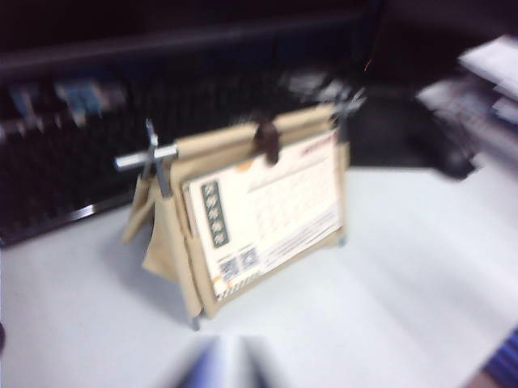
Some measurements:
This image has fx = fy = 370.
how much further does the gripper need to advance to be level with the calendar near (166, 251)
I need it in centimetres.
17.5 centimetres.

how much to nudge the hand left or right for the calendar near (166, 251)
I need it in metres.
0.074 metres left.

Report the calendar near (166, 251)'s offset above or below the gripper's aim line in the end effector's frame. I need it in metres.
0.107 metres down.

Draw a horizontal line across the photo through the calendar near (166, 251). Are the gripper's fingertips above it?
No.

